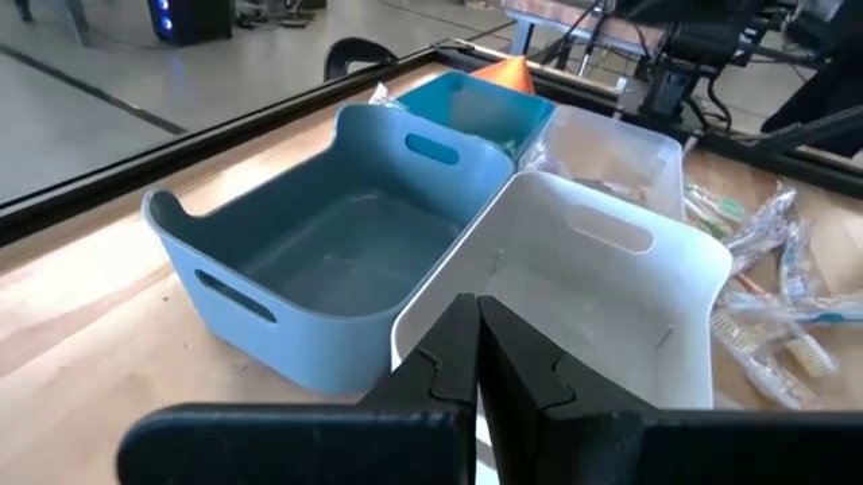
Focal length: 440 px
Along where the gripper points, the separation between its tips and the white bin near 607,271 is 0.19 m.
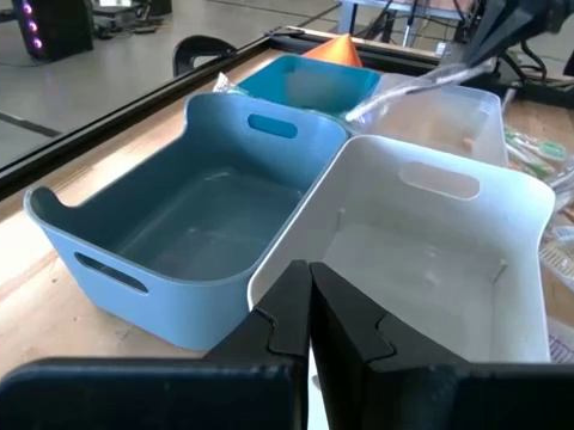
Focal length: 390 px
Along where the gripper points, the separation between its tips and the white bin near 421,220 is 0.19 m.
